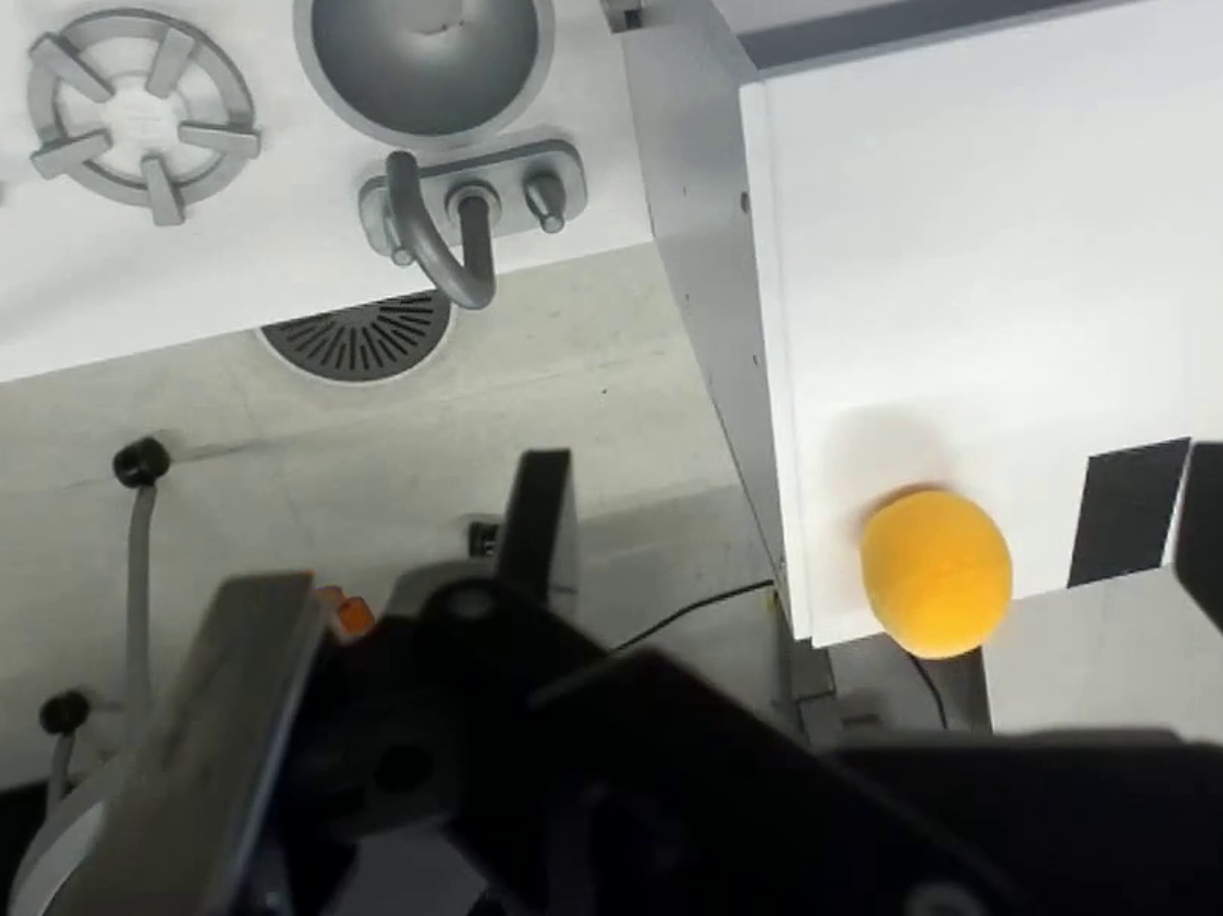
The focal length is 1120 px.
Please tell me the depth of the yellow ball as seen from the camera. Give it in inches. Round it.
About 18in from the camera.

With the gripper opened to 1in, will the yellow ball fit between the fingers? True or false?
False.

